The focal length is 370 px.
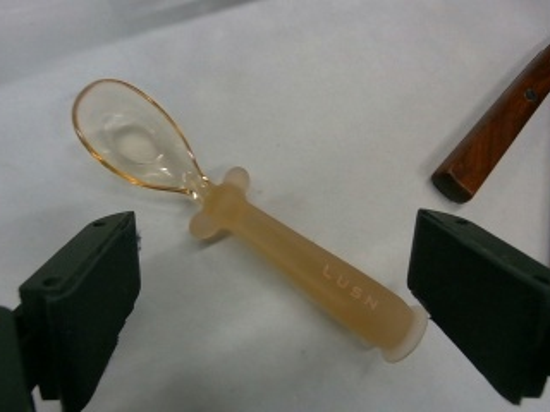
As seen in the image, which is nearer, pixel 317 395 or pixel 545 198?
pixel 317 395

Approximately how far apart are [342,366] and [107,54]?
139 mm

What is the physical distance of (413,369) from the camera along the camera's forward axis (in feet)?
0.437

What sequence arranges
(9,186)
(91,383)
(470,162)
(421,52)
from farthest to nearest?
(421,52) > (470,162) > (9,186) > (91,383)

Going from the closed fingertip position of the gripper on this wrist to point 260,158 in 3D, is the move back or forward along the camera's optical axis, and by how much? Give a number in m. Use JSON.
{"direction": "forward", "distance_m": 0.025}

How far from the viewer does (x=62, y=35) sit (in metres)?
0.131

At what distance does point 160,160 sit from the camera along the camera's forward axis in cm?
12.8

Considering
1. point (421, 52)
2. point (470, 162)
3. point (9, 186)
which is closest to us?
point (9, 186)

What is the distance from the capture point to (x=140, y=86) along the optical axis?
13.4 centimetres

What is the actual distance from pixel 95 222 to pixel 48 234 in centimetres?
4.2

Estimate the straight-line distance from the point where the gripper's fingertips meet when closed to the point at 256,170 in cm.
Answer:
3.2

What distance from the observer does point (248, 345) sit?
12.0cm

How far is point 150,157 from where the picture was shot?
0.128m

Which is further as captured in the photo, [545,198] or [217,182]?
[545,198]

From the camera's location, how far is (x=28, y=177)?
115mm

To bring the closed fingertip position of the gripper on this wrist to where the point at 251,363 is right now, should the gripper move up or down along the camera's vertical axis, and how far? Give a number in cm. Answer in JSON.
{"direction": "down", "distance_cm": 4.3}

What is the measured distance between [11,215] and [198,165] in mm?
62

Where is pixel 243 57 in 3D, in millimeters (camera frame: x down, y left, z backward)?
(-59, 13, -148)

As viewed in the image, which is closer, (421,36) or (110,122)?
(110,122)

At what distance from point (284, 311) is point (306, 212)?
0.036m

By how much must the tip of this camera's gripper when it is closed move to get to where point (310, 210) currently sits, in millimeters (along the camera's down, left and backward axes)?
(-6, -12, -25)

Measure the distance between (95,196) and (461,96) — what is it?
15.9 cm

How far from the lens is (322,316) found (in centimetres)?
13.0

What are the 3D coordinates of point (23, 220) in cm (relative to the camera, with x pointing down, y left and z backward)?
(0.5, 8.0, -11.1)

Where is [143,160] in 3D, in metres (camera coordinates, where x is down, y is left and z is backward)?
(-0.016, 0.046, -0.127)

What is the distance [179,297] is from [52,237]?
45 mm

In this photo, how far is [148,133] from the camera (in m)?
0.130
